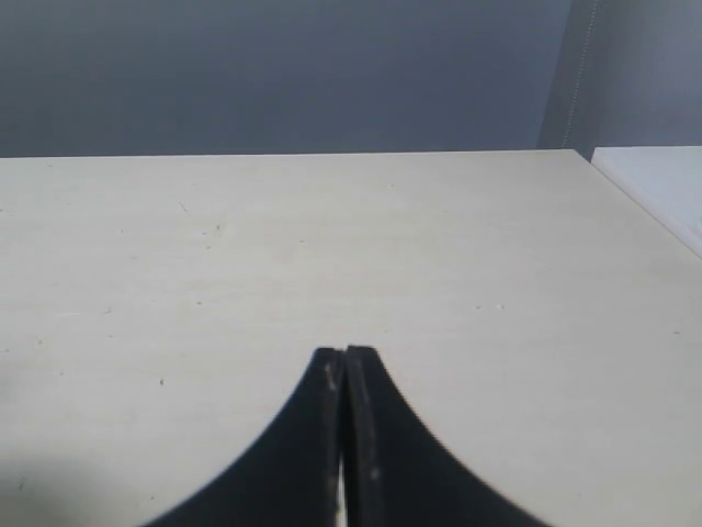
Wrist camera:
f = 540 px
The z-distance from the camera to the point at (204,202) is 0.566 meters.
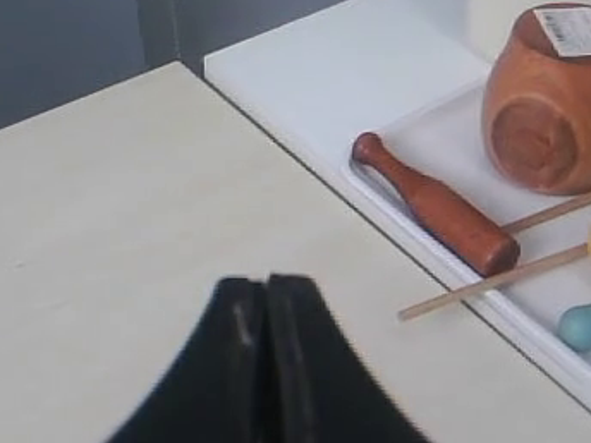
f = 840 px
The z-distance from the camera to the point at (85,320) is 0.545 meters.
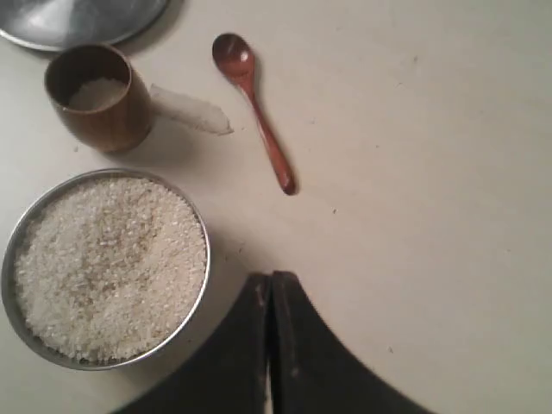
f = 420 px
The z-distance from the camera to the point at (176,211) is 0.318 meters.
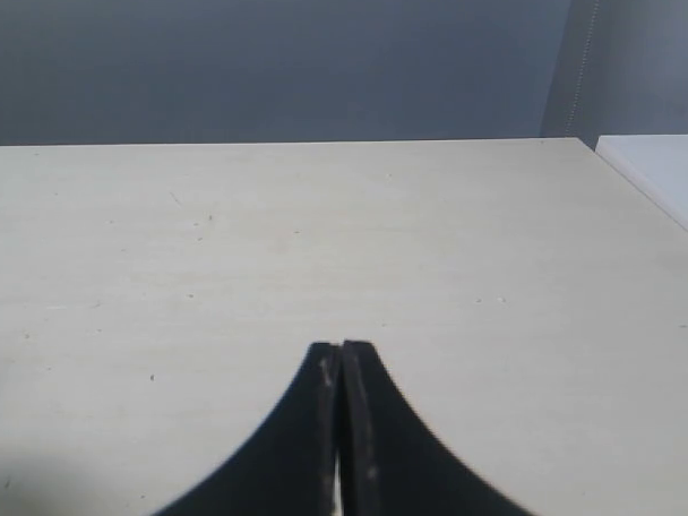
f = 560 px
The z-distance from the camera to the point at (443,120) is 0.973 meters.
